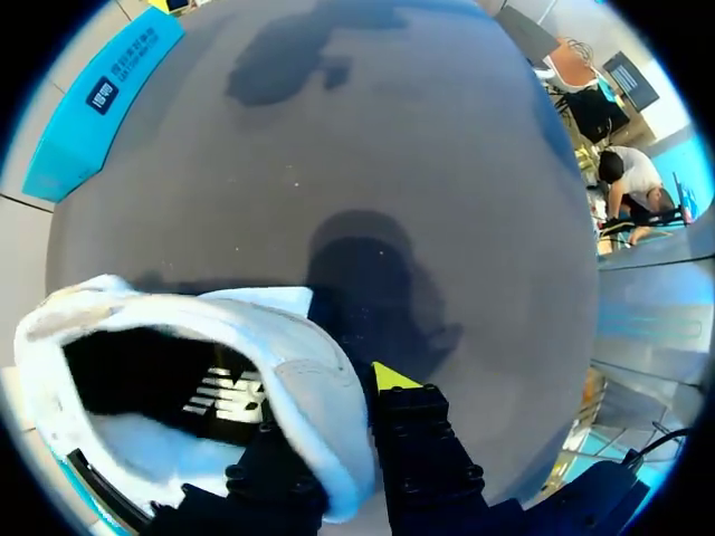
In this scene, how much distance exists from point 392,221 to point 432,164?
59 millimetres

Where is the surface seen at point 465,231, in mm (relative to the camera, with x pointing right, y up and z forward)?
(80, 31, 158)

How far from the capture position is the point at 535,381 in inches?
5.95

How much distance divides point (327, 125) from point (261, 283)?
132mm

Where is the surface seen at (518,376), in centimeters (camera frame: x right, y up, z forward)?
(13.8, -8.8, 15.1)

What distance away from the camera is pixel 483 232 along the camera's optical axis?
15.8 centimetres

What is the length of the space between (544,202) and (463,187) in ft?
0.306

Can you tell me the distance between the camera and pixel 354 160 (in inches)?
6.30

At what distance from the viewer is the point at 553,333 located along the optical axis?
15.4 centimetres

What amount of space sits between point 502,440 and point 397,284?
0.185m

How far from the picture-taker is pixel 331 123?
162 mm

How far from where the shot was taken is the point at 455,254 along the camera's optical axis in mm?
157

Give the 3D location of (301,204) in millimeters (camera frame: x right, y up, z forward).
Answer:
(-38, 48, 157)

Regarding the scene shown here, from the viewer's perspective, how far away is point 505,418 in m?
0.149

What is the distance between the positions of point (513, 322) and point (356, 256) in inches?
5.25

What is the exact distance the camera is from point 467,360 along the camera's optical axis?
15.2cm

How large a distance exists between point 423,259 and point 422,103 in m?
0.143

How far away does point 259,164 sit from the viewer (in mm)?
159
